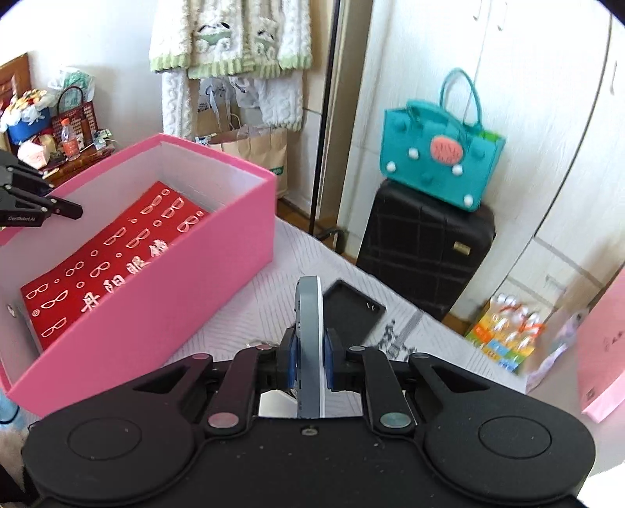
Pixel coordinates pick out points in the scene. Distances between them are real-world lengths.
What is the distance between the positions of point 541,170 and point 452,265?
16.21 inches

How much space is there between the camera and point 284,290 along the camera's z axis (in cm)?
31.0

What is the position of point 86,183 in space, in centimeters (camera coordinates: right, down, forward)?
(-26.4, -10.4, 26.2)

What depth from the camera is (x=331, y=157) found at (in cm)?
123.1

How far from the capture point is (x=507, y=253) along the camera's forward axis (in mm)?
822

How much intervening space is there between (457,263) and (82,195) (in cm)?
83.1

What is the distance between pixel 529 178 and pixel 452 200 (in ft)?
0.937

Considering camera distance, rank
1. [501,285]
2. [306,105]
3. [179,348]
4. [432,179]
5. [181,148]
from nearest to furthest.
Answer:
[179,348] < [181,148] < [432,179] < [501,285] < [306,105]

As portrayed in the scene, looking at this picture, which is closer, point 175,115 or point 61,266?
point 61,266

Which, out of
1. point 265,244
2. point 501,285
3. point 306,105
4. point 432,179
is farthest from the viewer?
point 306,105

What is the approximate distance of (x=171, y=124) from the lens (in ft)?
2.786

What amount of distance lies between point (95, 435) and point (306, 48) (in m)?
1.139

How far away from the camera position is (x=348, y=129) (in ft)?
3.862

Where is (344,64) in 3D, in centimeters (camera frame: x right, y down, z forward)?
(14.0, -80.4, 92.2)

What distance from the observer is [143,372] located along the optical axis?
8.84 inches

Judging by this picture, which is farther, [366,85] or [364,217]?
[364,217]

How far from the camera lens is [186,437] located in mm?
48

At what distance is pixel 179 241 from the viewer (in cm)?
19.0

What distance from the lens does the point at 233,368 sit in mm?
82

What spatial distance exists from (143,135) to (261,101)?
707mm

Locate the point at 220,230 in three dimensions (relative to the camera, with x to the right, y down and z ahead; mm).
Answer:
(-70, -32, 221)

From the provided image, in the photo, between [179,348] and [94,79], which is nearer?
[179,348]

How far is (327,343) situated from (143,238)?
290mm
